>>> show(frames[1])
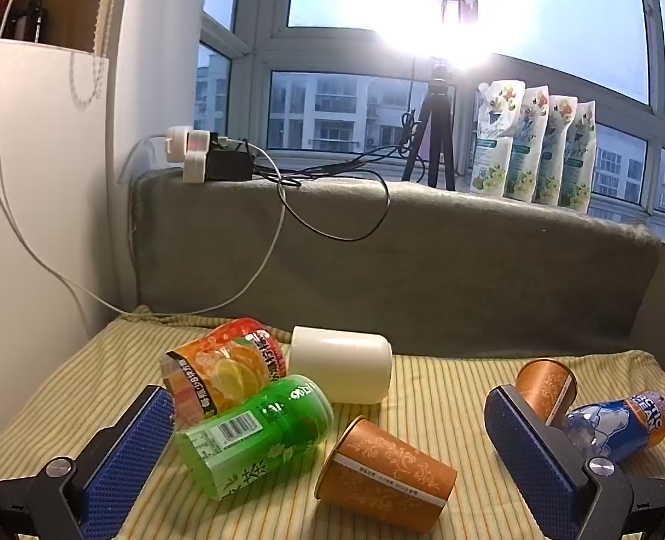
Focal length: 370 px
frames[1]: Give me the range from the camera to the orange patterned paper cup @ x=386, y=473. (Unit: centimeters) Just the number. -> 21.6
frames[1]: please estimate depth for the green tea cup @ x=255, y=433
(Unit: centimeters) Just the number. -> 24.5
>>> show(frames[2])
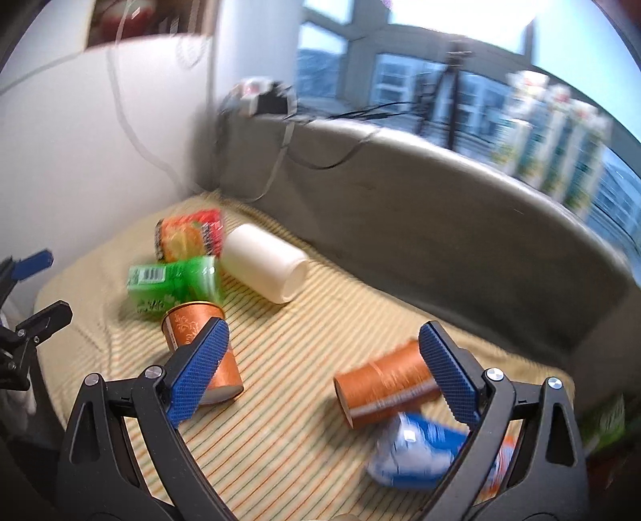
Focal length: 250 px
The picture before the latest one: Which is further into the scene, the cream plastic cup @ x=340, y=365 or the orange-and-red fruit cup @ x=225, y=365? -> cream plastic cup
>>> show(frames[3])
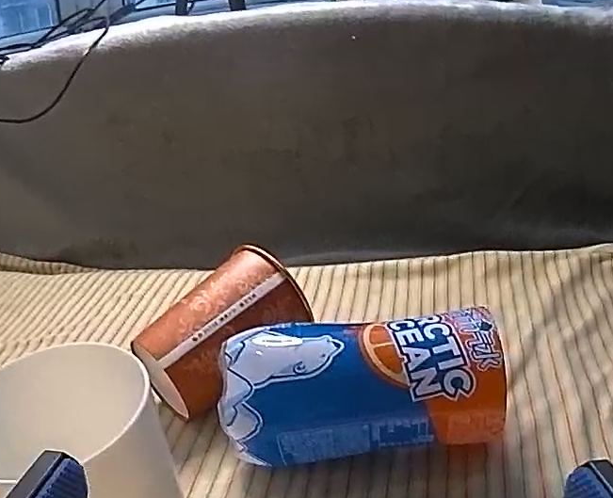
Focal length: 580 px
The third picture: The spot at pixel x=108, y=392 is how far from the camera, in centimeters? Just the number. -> 20.5
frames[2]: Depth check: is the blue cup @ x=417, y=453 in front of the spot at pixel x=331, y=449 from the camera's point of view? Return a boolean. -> True
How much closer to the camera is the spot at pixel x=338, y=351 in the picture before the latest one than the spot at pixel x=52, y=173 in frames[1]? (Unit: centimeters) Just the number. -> 10.6
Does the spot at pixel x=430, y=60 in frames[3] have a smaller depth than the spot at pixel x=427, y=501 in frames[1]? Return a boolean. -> False
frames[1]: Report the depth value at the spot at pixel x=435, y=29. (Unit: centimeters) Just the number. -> 48.4
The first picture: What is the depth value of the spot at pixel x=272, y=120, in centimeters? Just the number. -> 121.8
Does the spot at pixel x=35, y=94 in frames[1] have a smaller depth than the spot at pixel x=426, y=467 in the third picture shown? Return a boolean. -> False
